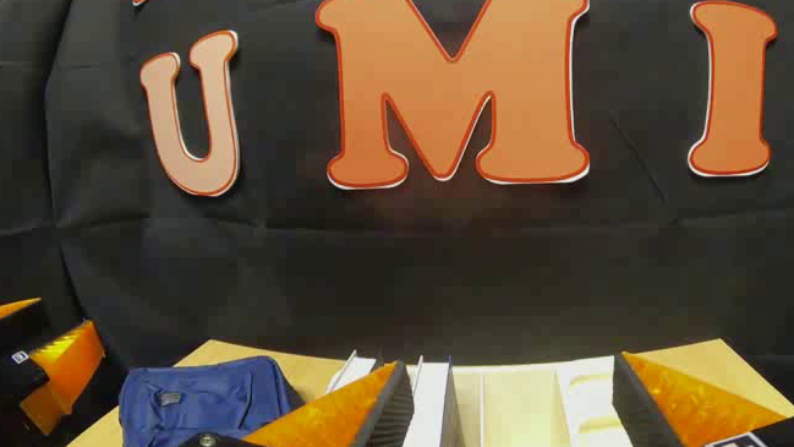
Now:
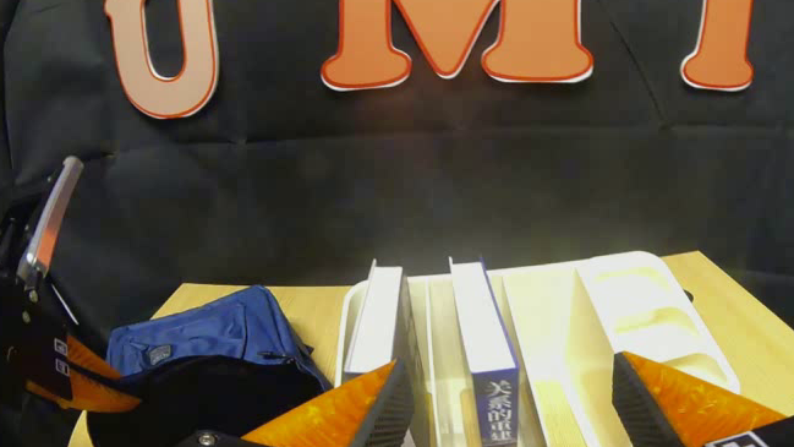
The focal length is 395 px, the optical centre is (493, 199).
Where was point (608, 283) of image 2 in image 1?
[585, 387]
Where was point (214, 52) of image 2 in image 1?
[235, 140]
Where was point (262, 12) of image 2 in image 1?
[273, 109]
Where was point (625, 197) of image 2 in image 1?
[636, 292]
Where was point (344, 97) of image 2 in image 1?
[350, 194]
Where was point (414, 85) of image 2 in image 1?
[412, 186]
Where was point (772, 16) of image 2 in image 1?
[788, 85]
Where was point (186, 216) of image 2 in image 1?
[212, 284]
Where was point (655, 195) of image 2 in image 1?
[668, 288]
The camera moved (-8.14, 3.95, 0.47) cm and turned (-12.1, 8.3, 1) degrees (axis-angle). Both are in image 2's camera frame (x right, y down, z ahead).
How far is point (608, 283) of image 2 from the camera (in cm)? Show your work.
In image 1: (585, 387)
Lens distortion: too large to triangulate
Depth ≈ 41.0 cm
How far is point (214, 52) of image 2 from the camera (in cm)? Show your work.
In image 1: (235, 140)
Lens distortion: too large to triangulate
Depth ≈ 40.6 cm
